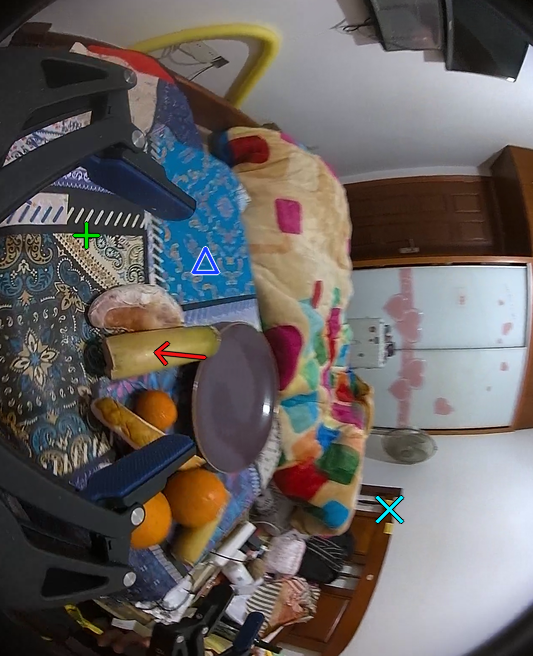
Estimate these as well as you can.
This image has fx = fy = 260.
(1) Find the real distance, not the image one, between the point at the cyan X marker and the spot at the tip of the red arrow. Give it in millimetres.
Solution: 1766 millimetres
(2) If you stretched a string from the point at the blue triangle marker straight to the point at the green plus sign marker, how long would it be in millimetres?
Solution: 155 millimetres
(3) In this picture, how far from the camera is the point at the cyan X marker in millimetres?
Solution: 1227 millimetres
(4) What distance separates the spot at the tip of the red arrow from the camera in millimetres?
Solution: 192 millimetres
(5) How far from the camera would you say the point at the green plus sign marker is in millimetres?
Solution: 163 millimetres
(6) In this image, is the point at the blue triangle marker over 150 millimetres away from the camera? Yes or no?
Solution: yes
